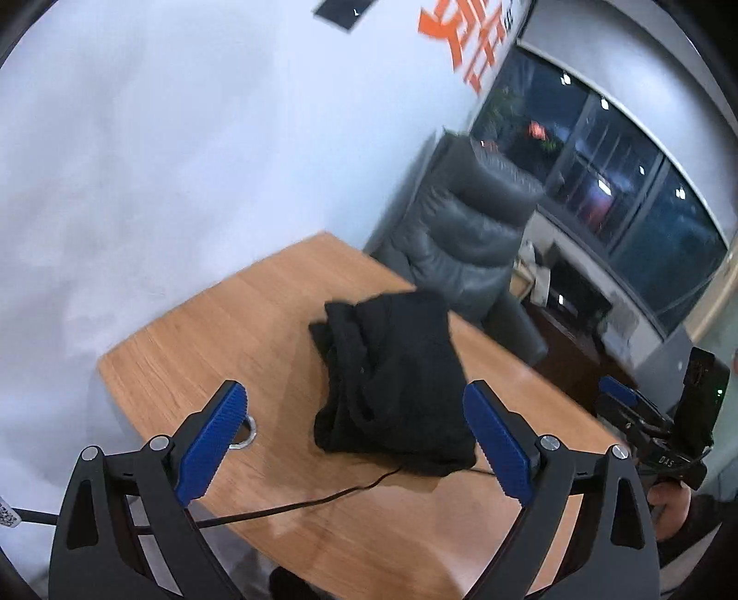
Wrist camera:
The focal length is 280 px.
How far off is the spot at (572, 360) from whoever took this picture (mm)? Roughly 1289 mm.
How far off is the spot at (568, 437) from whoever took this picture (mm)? Roughly 514 mm.
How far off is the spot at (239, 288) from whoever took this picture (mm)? Roughly 522 mm.
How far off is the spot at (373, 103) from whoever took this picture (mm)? Roughly 540 mm.
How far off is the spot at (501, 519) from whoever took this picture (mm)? Roughly 331 mm.
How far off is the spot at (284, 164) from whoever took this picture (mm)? Roughly 464 mm.
